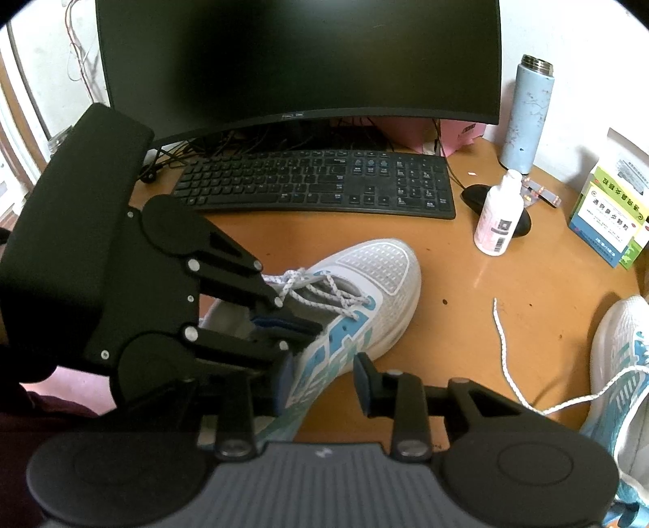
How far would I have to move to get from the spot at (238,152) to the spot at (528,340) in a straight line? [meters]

~0.532m

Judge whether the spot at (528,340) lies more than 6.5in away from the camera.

yes

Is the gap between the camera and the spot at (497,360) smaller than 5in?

no

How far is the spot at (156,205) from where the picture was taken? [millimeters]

About 150mm.

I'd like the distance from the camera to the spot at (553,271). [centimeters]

It's 30.6cm away.

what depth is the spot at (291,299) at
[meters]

0.227m or so.

